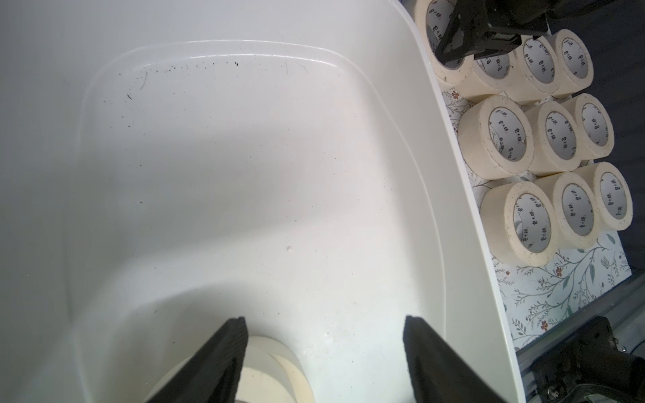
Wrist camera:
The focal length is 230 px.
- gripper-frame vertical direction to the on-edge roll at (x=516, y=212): Down
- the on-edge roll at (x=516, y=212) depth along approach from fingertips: 22.6 centimeters
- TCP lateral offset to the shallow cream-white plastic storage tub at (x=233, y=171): Left 9.1 centimeters
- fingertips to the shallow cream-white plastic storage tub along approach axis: 16.1 centimeters
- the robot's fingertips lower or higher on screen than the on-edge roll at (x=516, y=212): Lower
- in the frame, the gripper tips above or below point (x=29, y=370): Above
